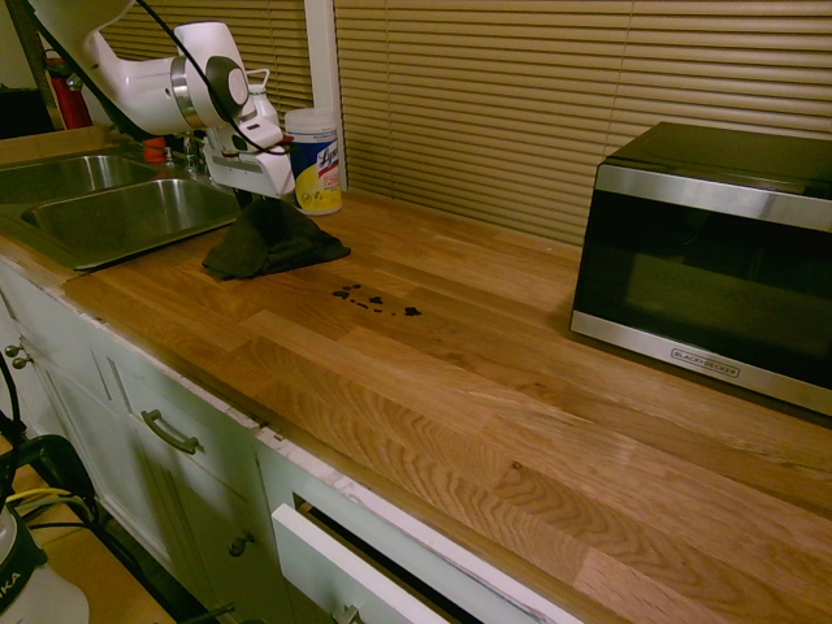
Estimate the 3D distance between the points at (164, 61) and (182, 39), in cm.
5.5
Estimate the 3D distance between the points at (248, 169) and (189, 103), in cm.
16.7
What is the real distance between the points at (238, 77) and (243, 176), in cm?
17.2
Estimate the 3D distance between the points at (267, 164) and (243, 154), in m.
0.04
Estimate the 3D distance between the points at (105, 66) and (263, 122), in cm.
23.0
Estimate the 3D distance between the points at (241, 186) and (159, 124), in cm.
19.0
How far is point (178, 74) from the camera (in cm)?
66.4
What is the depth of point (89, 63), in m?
0.59
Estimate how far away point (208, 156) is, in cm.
89.0
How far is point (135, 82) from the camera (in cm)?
66.7
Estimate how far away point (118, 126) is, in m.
0.69
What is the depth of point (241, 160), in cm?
83.3
